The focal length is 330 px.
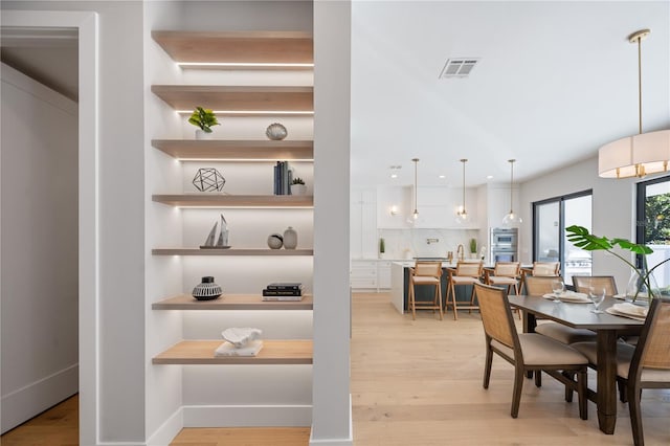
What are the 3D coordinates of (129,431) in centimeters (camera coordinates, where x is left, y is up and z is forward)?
(118, -120, 187)

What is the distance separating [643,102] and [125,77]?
481 cm

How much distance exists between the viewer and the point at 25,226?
7.70 feet

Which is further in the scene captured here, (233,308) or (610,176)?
(610,176)

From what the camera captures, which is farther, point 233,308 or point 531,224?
point 531,224

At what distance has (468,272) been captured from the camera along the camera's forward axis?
5238 millimetres

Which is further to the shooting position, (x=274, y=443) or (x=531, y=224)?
(x=531, y=224)

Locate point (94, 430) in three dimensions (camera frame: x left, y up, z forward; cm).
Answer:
(137, -118, 186)

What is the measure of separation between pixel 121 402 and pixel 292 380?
100cm

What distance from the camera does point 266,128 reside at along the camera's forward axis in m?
2.32

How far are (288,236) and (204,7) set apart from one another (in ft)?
5.54

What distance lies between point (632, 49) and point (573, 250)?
454cm

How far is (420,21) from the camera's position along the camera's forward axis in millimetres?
2432

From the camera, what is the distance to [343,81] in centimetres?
189

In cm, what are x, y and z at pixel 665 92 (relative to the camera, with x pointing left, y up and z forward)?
(-334, 132, 329)

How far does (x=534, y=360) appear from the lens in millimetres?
2275

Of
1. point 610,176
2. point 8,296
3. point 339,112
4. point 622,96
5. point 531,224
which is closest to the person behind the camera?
point 339,112

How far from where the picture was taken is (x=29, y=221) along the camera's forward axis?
2373mm

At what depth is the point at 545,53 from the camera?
280cm

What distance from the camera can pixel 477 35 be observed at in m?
2.56

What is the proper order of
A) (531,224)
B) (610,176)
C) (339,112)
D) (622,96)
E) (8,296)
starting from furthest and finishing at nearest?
1. (531,224)
2. (622,96)
3. (610,176)
4. (8,296)
5. (339,112)

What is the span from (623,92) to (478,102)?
1.38 metres

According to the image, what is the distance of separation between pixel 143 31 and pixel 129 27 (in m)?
0.09
